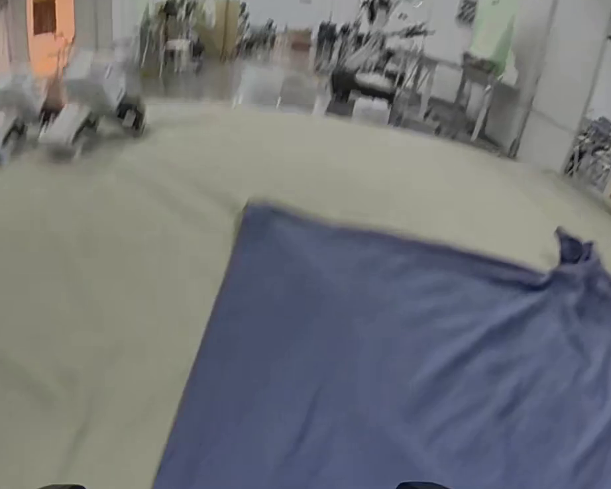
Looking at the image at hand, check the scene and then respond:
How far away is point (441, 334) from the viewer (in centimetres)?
34.7

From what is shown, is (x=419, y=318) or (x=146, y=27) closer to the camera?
(x=419, y=318)

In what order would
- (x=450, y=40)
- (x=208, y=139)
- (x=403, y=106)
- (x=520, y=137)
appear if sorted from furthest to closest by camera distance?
(x=450, y=40)
(x=403, y=106)
(x=520, y=137)
(x=208, y=139)

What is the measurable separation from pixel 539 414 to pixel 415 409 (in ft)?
0.438

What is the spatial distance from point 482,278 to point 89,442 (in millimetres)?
453

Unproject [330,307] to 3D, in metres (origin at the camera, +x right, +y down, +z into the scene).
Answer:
(0.024, 0.058, 0.351)

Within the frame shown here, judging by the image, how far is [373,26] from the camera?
3540mm

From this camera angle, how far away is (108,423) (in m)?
0.206

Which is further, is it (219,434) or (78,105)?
(78,105)

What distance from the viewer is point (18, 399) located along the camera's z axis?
20.1 cm

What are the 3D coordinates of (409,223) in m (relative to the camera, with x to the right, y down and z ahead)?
(0.152, -0.033, 0.541)

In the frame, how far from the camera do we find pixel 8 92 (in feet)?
1.825

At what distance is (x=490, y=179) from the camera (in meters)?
0.852

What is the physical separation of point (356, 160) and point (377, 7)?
11.599ft

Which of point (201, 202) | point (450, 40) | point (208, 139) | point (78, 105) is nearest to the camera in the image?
point (201, 202)

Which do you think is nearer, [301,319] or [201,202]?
[301,319]

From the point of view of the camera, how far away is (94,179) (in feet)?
1.723

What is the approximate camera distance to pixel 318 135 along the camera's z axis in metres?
0.866

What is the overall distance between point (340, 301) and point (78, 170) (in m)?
0.490

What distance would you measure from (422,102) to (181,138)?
365.7 centimetres

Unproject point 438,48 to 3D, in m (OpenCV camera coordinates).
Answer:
(1.950, -2.835, 4.841)

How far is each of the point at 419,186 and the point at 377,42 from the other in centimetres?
364.1

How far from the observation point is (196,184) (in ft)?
1.772
